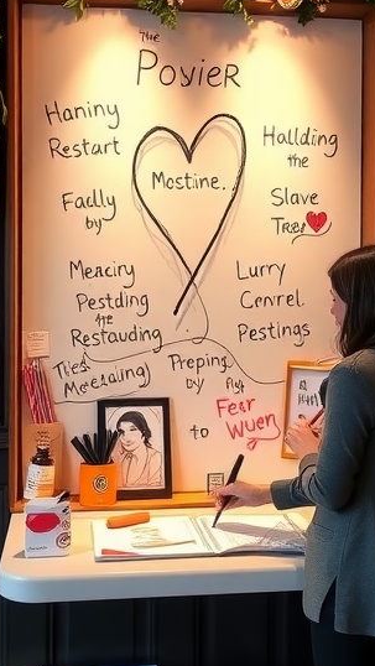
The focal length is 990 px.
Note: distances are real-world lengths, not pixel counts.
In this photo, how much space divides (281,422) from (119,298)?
59cm

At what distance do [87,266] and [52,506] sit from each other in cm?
76

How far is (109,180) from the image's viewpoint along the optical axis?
2.79 metres

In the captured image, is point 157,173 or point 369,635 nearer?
point 369,635

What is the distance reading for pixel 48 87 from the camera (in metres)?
2.76

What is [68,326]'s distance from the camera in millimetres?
2798

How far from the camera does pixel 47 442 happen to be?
2.76 metres

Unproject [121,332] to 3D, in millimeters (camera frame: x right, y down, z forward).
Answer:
(-186, -1, 2822)

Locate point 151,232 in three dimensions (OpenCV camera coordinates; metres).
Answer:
(-0.10, -0.29, 2.82)

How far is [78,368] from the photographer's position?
110 inches

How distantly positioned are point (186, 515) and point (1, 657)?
25.8 inches

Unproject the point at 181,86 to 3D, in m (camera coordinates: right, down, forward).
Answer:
(-0.02, -0.70, 2.81)

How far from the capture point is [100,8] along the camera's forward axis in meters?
2.76

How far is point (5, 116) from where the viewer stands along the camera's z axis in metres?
2.66

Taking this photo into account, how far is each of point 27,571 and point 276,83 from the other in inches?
60.0

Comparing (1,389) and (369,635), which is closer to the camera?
(369,635)

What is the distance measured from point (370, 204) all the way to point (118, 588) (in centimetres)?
134

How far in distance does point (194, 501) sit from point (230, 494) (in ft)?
1.00

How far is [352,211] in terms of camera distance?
291 cm

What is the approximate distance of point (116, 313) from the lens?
281cm

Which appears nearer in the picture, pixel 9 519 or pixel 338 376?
pixel 338 376
